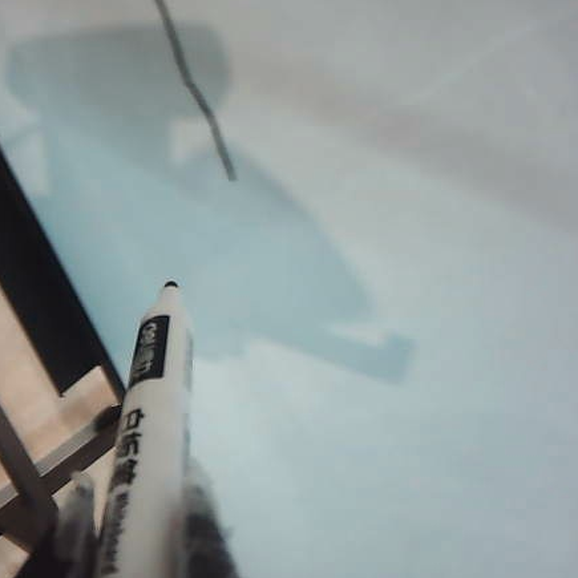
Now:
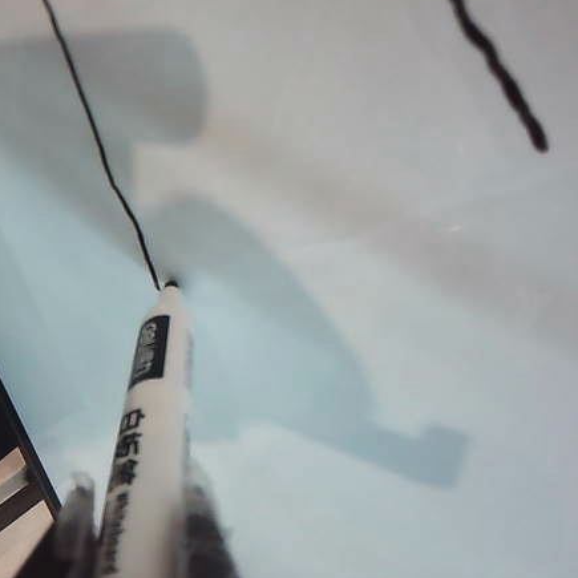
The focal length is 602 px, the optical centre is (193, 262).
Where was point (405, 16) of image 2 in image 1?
out of view
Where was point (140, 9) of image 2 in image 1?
out of view
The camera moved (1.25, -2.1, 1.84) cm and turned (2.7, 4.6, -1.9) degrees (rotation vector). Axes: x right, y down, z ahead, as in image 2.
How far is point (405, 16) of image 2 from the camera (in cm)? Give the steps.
Match in image 1: out of view, so can't triangulate
Estimated depth ≈ 11.3 cm
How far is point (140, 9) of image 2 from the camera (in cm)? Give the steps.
Match in image 1: out of view, so can't triangulate
Estimated depth ≈ 16.1 cm
